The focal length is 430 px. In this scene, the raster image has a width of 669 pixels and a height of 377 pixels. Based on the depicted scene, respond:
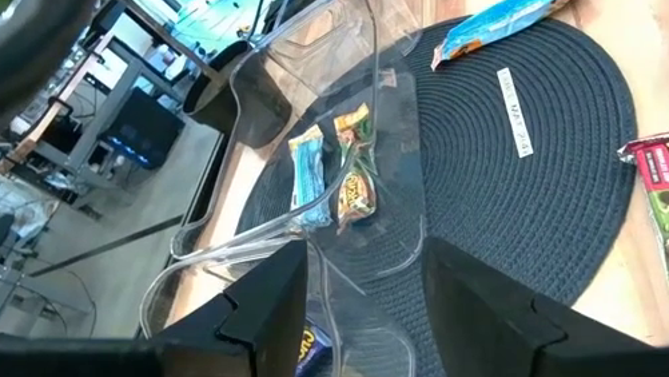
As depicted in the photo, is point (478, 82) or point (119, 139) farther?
point (119, 139)

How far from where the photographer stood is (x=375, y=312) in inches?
12.03

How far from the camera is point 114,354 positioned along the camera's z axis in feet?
0.112

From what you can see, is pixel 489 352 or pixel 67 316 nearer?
pixel 489 352

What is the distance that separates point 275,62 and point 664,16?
0.346 m

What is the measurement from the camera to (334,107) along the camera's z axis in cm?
49.3

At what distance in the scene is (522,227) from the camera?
27.2cm

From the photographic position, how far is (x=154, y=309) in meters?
0.481

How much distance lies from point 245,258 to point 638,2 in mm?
331

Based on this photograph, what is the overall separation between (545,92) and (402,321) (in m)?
0.197

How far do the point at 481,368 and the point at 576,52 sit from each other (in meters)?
0.322

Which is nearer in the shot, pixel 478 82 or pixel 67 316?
pixel 478 82

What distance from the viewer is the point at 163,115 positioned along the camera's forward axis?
3.527 meters

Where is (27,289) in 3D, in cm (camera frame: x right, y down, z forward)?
(-201.0, 66.1, 277.6)

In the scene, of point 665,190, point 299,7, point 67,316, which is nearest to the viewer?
point 665,190

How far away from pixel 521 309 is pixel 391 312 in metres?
0.238

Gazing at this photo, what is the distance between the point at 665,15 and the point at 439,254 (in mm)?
312

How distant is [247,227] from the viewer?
477 mm

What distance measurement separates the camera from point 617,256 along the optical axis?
0.230 m

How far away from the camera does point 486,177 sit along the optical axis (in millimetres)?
311

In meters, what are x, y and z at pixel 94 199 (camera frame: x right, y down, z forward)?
(-2.080, 0.099, 3.689)

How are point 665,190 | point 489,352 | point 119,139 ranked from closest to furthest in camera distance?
point 489,352, point 665,190, point 119,139

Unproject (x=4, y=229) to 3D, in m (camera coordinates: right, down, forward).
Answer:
(-2.578, 0.319, 3.307)
